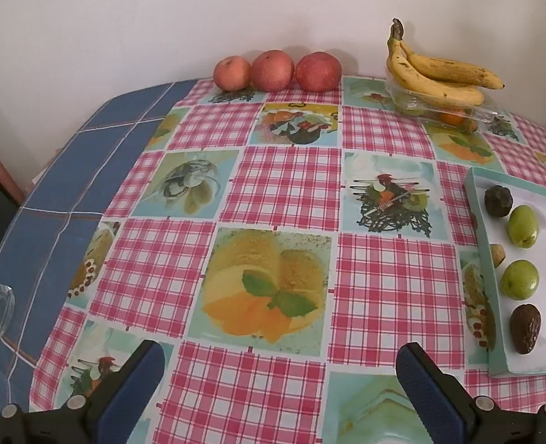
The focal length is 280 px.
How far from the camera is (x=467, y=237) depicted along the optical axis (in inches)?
9.62

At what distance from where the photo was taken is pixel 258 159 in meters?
0.343

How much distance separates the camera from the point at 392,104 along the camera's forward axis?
1.338 feet

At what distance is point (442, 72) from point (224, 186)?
372mm

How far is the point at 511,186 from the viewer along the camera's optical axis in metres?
0.258

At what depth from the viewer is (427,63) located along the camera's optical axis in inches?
13.04

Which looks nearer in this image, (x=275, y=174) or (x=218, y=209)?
(x=218, y=209)

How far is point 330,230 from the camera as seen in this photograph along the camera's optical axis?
0.268 m

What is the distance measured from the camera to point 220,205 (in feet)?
0.996

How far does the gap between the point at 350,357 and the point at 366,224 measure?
0.131 m

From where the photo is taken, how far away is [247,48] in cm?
48.7

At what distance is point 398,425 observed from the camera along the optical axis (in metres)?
0.151

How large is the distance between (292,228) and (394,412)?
19.1 centimetres

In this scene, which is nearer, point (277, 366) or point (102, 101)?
point (277, 366)

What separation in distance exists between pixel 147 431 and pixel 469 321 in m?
0.296

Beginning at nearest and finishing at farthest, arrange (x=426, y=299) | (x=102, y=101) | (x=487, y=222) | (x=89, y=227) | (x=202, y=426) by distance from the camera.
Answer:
(x=202, y=426), (x=426, y=299), (x=487, y=222), (x=89, y=227), (x=102, y=101)

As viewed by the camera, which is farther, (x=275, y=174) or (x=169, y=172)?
(x=169, y=172)

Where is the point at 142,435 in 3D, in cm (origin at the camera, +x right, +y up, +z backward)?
(-10.9, -16.8, -16.0)

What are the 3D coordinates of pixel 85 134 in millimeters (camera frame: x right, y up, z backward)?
(-410, 208, -497)

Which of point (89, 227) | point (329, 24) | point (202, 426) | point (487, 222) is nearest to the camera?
point (202, 426)

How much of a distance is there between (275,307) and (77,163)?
1.515 feet

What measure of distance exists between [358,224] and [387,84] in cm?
26.7

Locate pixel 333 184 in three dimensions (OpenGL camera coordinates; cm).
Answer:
(6.7, 4.3, -30.6)
